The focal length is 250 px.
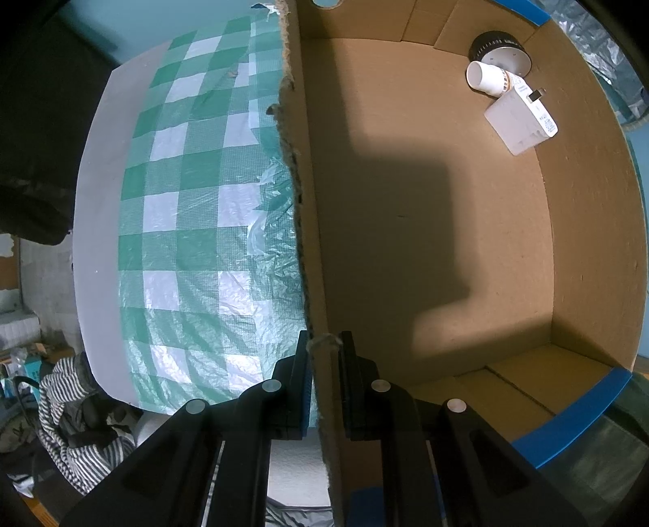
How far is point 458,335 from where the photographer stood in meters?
0.162

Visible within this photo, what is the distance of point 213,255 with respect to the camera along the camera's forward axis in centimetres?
15.9

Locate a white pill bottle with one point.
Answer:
(489, 79)

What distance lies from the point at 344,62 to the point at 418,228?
0.151 meters

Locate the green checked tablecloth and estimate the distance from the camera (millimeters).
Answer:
(190, 226), 158 millimeters

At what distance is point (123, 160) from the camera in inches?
6.05

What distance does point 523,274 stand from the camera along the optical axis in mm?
160

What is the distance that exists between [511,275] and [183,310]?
0.257 meters

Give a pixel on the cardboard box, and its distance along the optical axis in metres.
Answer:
(426, 226), 0.158 metres

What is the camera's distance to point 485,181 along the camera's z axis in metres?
0.156

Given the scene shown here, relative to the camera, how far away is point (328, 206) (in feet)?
0.513

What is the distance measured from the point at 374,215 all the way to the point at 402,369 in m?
0.109

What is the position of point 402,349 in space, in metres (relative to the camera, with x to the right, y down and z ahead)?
(0.056, 0.054, 0.162)

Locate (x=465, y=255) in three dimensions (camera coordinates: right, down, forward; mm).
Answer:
(104, -12, 159)

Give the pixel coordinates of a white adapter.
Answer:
(521,121)

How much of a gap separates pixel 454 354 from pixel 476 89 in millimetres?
238

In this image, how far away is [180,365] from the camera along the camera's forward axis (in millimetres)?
163

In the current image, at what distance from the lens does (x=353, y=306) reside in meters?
0.160
